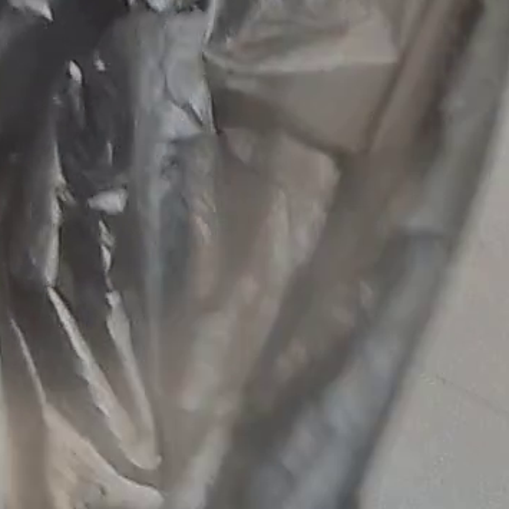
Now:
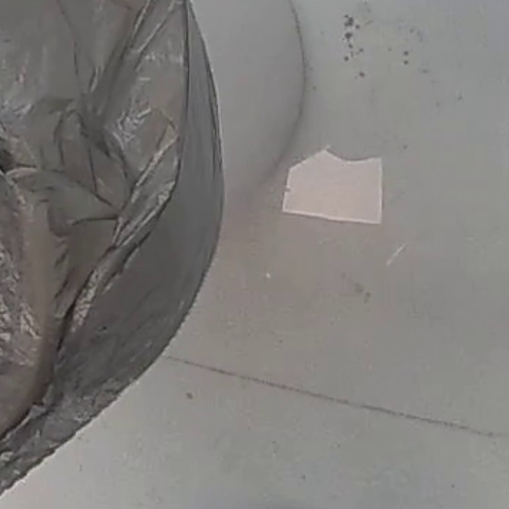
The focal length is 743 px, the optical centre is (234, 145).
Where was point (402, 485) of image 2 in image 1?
[448, 471]
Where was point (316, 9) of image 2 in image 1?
out of view
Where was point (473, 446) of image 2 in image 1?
out of view
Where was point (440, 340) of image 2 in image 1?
out of view
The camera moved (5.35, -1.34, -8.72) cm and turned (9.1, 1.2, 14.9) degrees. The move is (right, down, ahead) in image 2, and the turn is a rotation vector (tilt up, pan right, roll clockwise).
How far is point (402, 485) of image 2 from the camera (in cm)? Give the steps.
In image 1: (448, 471)
Lens distortion: too large to triangulate
Depth: about 44.2 cm
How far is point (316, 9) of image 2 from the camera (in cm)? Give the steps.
In image 1: out of view, so can't triangulate
Depth: about 39.7 cm
